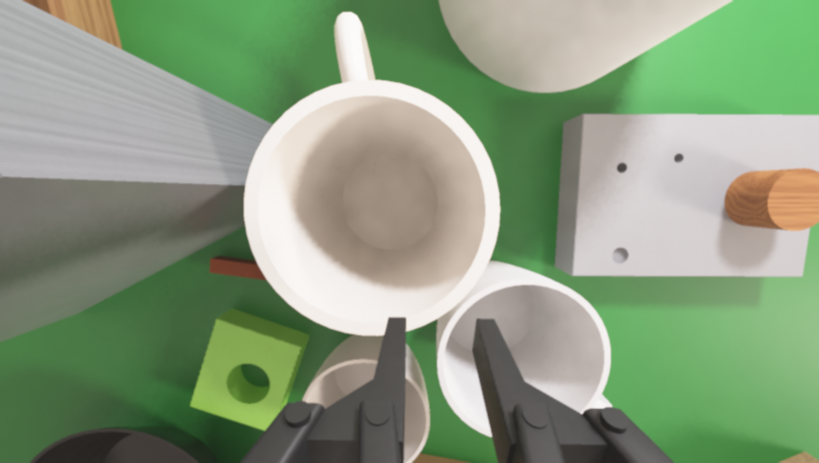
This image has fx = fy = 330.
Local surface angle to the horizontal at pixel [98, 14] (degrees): 90 deg
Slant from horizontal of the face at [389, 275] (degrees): 86 deg
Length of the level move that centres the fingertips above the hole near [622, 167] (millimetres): 131 mm
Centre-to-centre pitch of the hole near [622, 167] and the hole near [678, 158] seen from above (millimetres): 34 mm
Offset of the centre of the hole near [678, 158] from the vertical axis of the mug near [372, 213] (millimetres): 176 mm
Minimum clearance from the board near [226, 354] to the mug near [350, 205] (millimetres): 72 mm
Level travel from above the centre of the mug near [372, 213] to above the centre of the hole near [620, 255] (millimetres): 147 mm
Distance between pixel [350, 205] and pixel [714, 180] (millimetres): 225 mm
